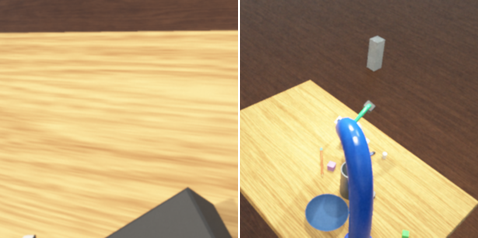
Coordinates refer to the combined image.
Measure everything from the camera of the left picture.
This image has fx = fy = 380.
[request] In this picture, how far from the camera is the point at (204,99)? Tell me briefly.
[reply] Measured from the camera, the point at (204,99) is 22.4 centimetres away.
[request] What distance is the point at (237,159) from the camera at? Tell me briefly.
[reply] The point at (237,159) lies at roughly 20.3 centimetres from the camera.
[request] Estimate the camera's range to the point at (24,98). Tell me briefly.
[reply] The point at (24,98) lies at roughly 29.1 centimetres from the camera.
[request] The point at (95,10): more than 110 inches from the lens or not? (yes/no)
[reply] no
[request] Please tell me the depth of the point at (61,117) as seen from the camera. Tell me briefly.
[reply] The distance between the lens and the point at (61,117) is 26.9 centimetres.
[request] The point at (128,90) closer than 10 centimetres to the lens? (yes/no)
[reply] no
